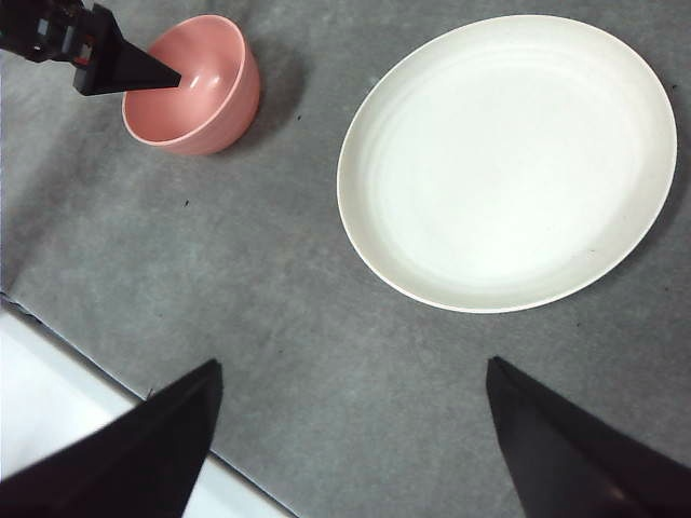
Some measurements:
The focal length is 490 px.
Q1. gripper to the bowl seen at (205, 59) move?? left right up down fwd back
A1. Left 13.8 centimetres, up 7.9 centimetres, forward 38.8 centimetres

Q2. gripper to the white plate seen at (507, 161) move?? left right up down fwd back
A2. Right 10.1 centimetres, up 1.5 centimetres, forward 21.8 centimetres

